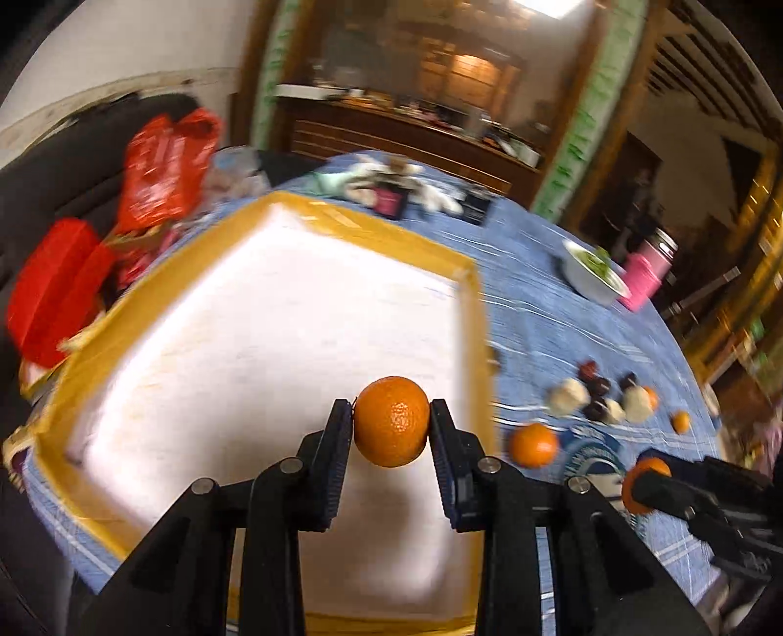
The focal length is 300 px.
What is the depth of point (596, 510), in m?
0.053
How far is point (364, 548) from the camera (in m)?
0.128
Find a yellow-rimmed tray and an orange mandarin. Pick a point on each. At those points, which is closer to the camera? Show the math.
Yellow-rimmed tray: at (441, 255), depth ≈ 30.3 cm
Orange mandarin: at (392, 422), depth ≈ 10.7 cm
Compare the depths: 10.7 < 30.3
Answer: orange mandarin
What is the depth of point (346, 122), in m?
1.037
